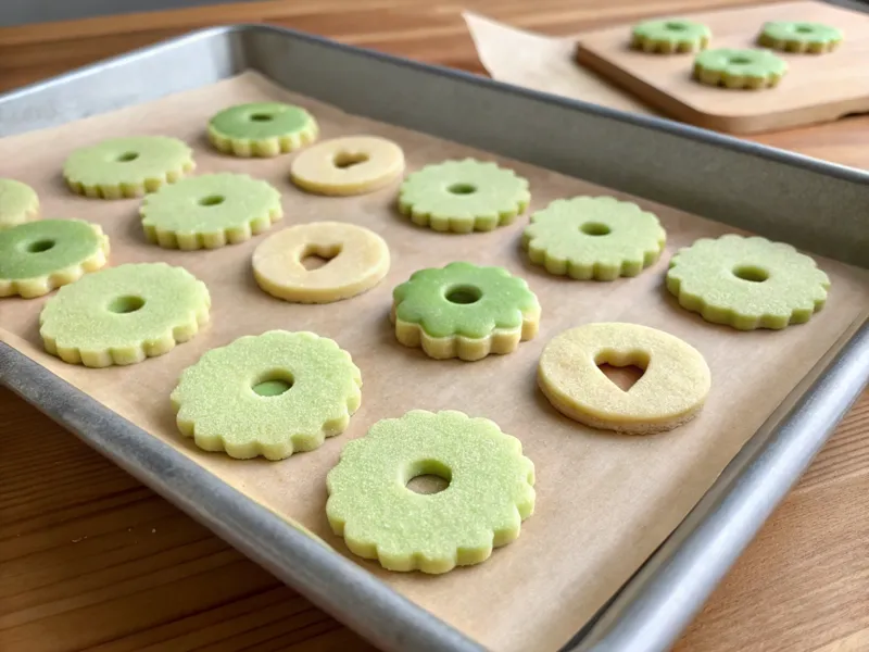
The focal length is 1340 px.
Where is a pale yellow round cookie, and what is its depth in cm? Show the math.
Location: (609, 401)
Edges: (538, 366), (707, 388)
Apparent size = sqrt((707 - 538)^2 + (388 - 366)^2) = 170 px
True size: about 5.6 cm
Distance = focal length * true size / apparent size = 1340 * 5.6 / 170 = 44.1 cm
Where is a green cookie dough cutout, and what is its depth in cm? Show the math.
Location: (439, 514)
Edges: (326, 503), (532, 479)
Apparent size = sqrt((532 - 326)^2 + (503 - 479)^2) = 207 px
True size: about 6.1 cm
Distance = focal length * true size / apparent size = 1340 * 6.1 / 207 = 39.5 cm
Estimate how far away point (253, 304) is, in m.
0.501
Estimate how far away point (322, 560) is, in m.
0.338
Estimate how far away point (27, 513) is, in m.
0.408
